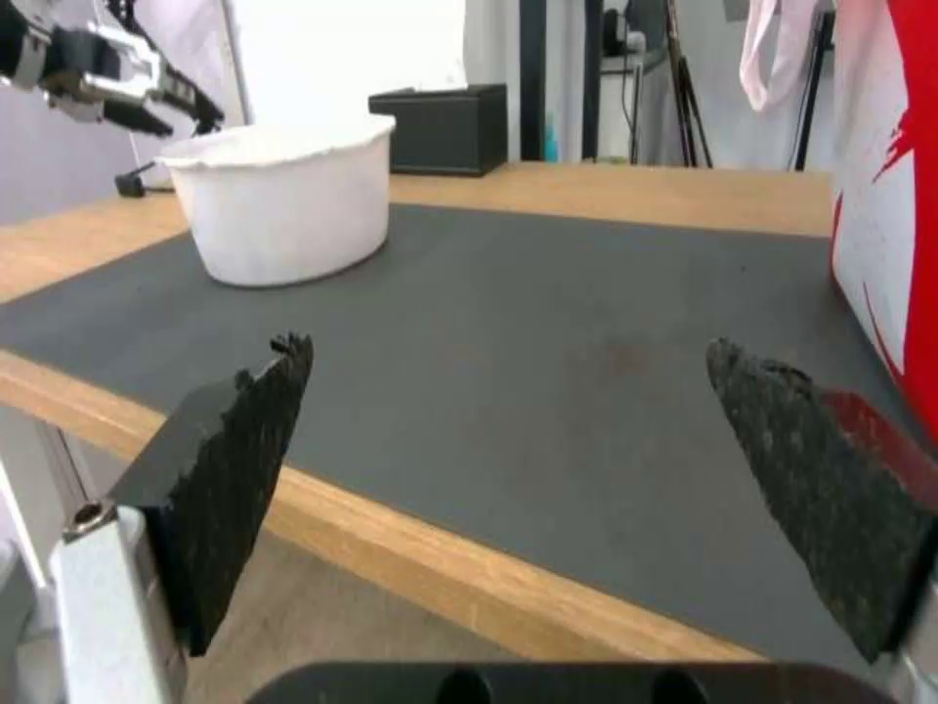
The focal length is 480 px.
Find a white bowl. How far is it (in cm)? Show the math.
Location: (284, 203)
Opposite edges: (185, 213), (387, 192)
Size in the image = √((387 − 185)² + (213 − 192)²) = 203 px
True size ≈ 18.6 cm
Distance = focal length × true size / size in the image = 480 × 18.6 / 203 = 44.0 cm
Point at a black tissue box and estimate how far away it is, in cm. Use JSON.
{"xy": [450, 130], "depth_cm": 74.4}
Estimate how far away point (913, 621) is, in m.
0.074
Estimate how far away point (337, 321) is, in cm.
38.9
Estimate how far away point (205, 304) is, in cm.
44.1
